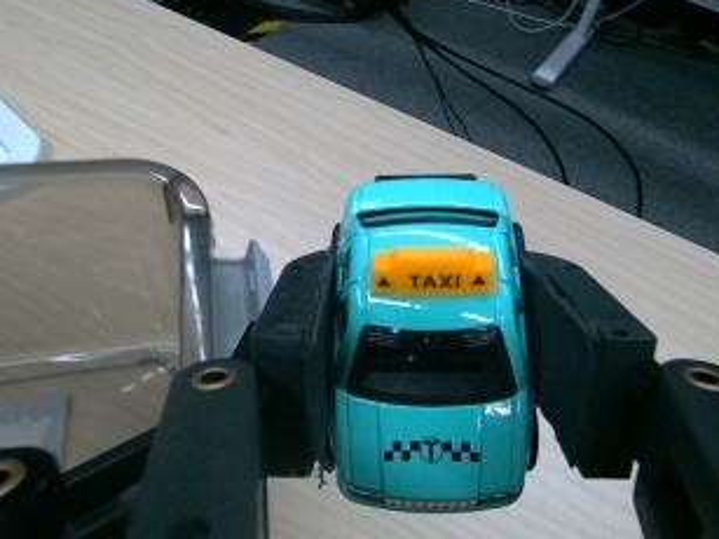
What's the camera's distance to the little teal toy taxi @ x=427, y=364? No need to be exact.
8 cm
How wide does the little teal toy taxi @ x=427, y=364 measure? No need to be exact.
3 cm
